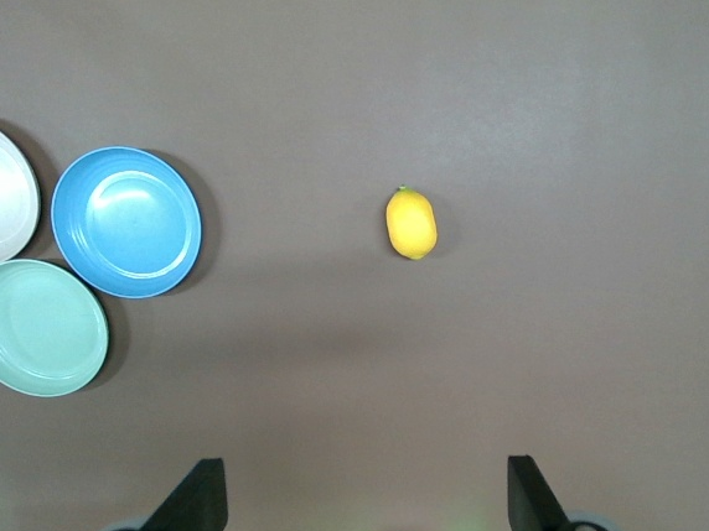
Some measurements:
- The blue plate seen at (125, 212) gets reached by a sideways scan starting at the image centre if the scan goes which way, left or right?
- Left.
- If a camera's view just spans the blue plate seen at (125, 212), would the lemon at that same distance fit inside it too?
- Yes.
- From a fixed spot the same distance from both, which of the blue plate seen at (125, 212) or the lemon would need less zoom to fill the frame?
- The blue plate.
